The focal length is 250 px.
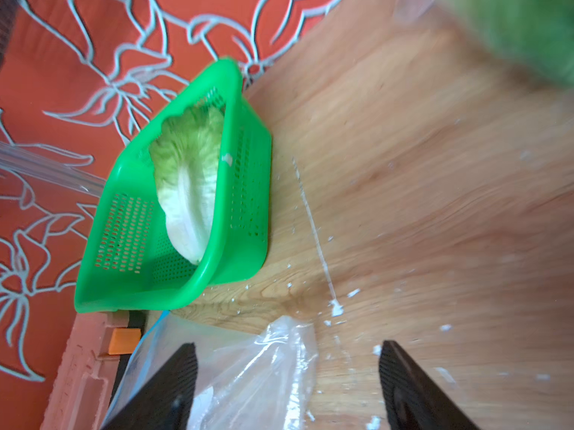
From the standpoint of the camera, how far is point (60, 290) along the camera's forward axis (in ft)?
1.836

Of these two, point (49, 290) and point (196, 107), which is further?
point (49, 290)

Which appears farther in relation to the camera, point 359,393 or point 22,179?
point 22,179

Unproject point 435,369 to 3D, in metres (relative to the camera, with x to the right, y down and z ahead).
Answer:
(0.099, 0.095, 0.166)

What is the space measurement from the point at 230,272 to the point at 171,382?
7.01 inches

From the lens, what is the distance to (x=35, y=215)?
56.9 centimetres

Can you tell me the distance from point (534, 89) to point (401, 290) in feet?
0.531

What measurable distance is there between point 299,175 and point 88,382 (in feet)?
1.418

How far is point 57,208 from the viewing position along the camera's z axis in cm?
60.3

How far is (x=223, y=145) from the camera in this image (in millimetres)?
231

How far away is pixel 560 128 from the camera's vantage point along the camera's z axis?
15.9 cm

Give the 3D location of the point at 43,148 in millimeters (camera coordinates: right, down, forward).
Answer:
(-545, -140, 568)

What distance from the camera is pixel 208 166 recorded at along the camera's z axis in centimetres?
29.7

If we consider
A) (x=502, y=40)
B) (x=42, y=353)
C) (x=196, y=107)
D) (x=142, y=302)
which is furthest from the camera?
(x=42, y=353)

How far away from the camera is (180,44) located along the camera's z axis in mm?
411

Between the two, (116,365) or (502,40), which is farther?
(116,365)

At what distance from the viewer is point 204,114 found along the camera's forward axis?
0.326m

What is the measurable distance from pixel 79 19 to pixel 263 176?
362mm

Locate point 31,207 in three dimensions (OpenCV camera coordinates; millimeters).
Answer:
(-568, -16, 568)

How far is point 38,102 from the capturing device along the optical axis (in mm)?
475

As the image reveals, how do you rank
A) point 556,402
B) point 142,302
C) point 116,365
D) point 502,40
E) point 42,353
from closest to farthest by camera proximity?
point 556,402, point 502,40, point 142,302, point 116,365, point 42,353

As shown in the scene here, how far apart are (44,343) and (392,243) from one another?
0.687 m

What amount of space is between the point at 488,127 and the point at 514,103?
0.020 meters
